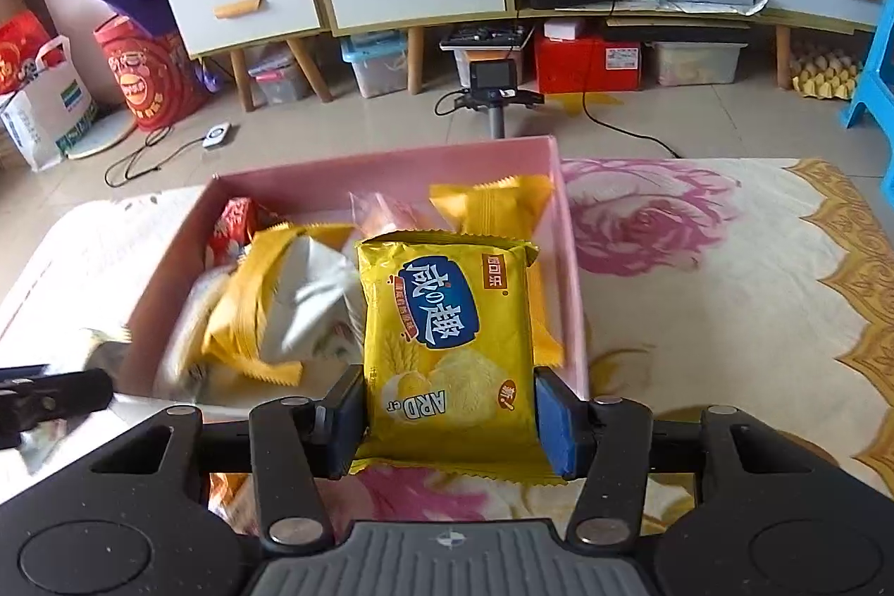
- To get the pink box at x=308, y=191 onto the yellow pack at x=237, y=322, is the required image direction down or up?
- down
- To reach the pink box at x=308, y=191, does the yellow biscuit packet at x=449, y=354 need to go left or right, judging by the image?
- left
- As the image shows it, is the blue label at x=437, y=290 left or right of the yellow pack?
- right
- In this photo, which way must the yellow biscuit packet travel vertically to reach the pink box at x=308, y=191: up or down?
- up
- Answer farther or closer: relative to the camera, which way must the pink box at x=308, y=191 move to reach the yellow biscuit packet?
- closer
